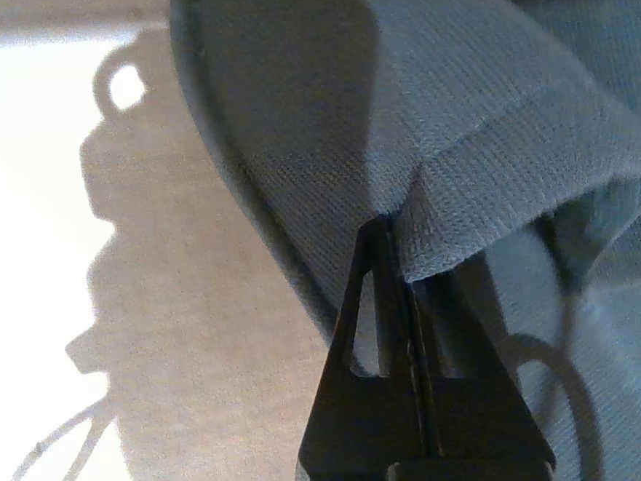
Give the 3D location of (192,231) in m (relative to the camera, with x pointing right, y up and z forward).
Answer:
(-0.047, 0.004, 0.178)

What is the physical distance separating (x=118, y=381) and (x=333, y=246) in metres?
0.10

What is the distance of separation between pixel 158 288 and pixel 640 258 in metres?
0.18

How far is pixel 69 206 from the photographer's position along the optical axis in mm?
169

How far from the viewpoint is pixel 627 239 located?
16.3cm

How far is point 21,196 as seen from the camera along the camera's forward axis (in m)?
0.17

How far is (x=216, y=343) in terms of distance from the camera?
0.605ft

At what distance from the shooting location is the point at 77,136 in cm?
16.8

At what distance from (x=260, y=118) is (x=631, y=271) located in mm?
148

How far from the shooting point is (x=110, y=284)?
0.568 feet

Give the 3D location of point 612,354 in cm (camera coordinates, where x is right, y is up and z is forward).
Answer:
(12.2, -4.8, 18.6)

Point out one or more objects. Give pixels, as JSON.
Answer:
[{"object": "slippers", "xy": [471, 132]}]

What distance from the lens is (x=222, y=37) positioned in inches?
6.44

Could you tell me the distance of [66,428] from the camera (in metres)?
0.17

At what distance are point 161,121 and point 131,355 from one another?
8.6 centimetres
